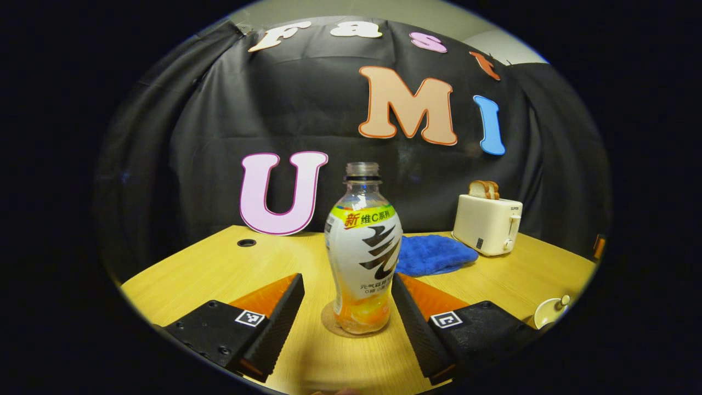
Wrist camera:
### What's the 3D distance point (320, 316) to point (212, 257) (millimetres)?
Approximately 283 mm

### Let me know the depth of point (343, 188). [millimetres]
Approximately 501 mm

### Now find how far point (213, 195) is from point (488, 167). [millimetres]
Approximately 1016 mm

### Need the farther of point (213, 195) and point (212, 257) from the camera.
Point (213, 195)

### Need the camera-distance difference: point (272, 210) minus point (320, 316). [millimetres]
Approximately 345 mm

